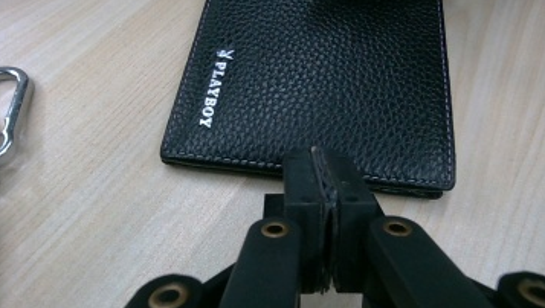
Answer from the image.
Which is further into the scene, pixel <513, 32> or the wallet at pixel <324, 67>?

Pixel <513, 32>.

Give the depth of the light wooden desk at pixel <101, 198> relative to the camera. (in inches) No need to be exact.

4 in.

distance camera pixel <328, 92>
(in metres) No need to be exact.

0.12 m.

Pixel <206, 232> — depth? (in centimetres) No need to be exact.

11 cm.

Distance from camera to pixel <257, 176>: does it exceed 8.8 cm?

Yes.

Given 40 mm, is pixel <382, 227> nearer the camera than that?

No.

